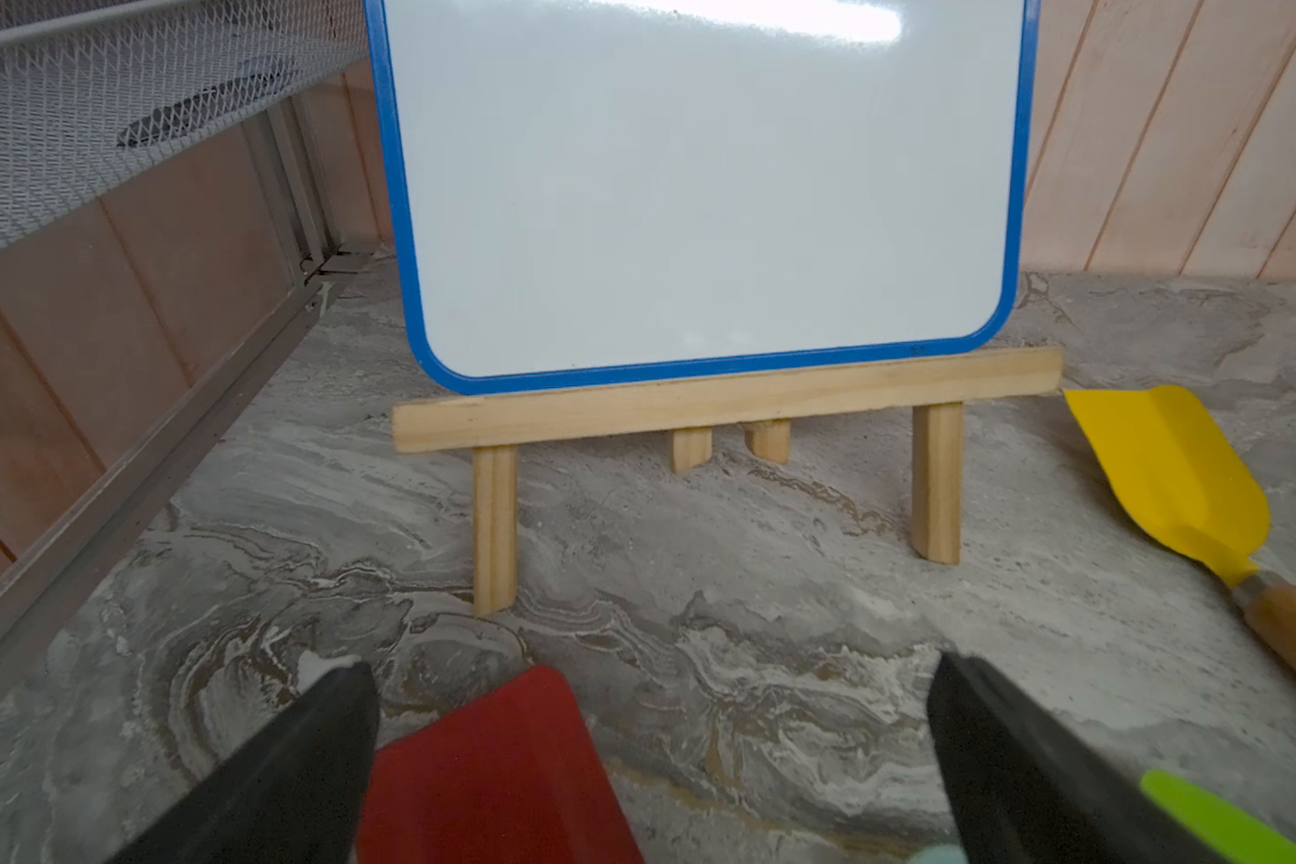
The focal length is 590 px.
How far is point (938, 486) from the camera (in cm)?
21.9
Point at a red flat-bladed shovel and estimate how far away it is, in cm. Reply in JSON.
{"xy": [494, 776], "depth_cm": 17.6}
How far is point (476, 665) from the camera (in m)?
0.20
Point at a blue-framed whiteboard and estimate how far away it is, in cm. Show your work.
Location: (703, 79)
Edge pixels: (378, 99), (1030, 99)
Size in pixels = 1030 - 378 = 652 px
Actual size ≈ 19.0 cm
Depth = focal length * actual size / size in pixels = 590 * 19.0 / 652 = 17.2 cm
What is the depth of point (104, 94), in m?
0.19
